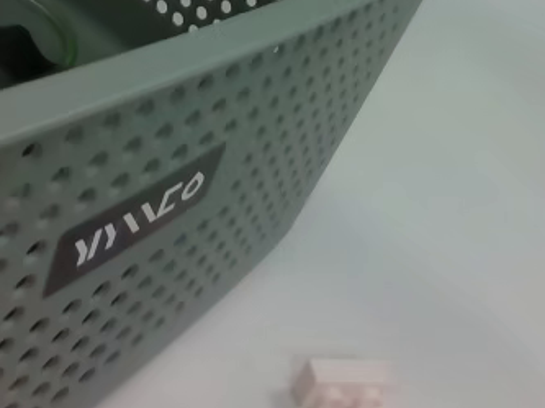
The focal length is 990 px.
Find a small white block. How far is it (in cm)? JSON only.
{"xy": [337, 387], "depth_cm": 34.5}
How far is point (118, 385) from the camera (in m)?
0.306
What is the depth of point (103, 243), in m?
0.229
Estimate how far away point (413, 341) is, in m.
0.389
